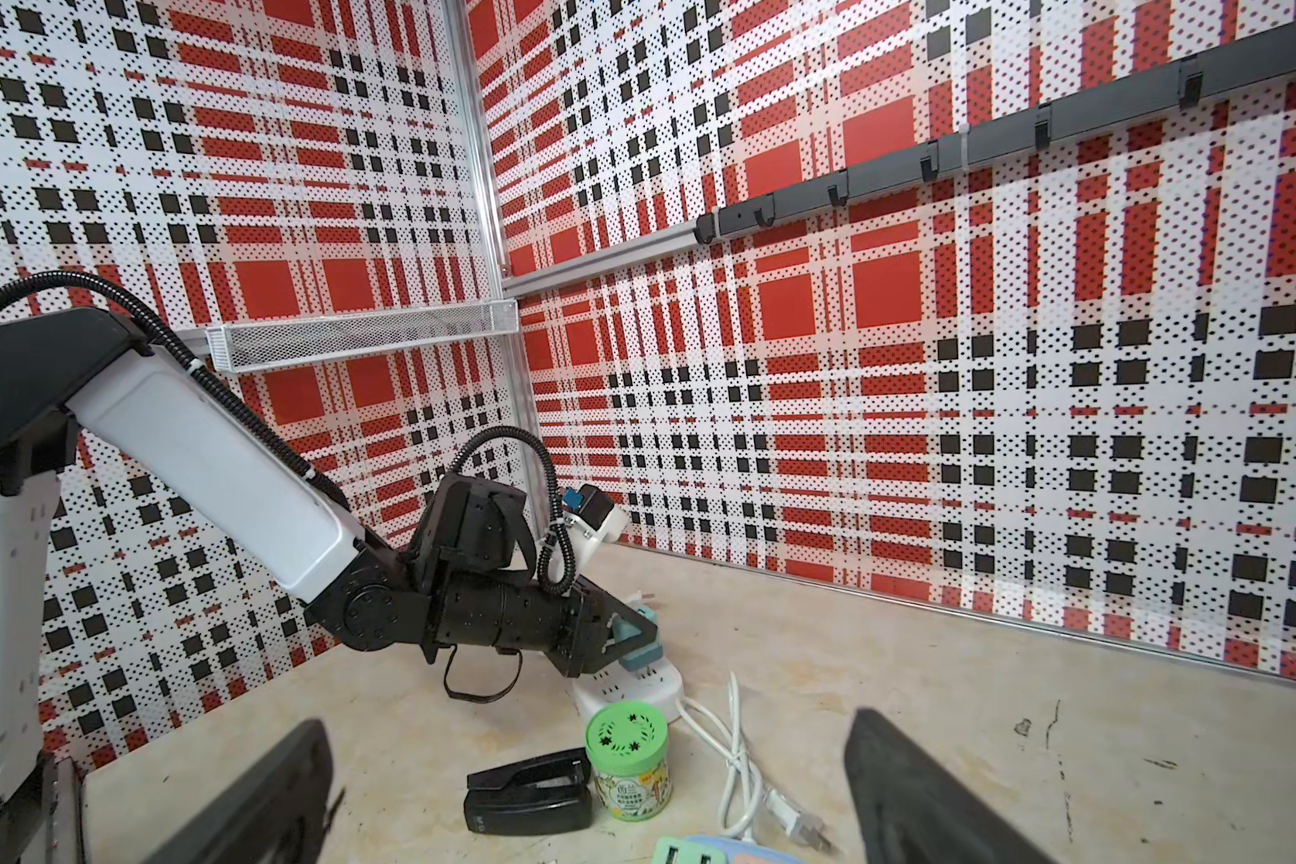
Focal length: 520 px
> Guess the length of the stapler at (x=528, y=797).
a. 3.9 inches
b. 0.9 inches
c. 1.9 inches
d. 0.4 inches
a.
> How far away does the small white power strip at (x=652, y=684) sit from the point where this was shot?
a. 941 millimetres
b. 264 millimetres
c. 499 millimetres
c.
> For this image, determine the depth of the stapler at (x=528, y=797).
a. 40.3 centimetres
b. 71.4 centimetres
a.
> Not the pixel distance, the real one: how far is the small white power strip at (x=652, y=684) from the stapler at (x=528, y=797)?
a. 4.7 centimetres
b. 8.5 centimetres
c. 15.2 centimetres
c.
